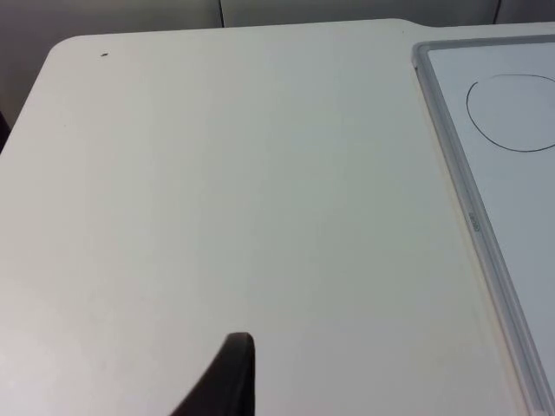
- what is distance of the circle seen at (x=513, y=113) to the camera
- 0.579 metres.
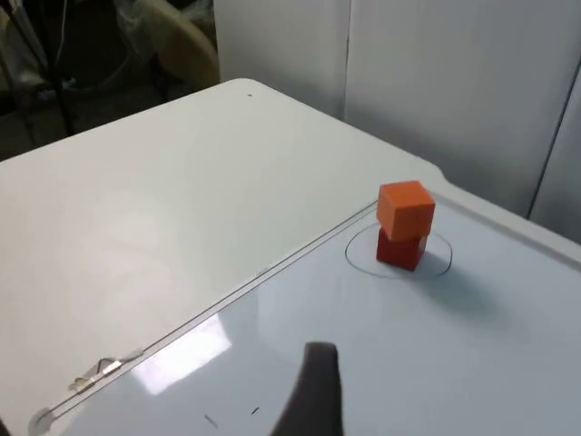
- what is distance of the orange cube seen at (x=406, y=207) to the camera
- 0.622 metres.
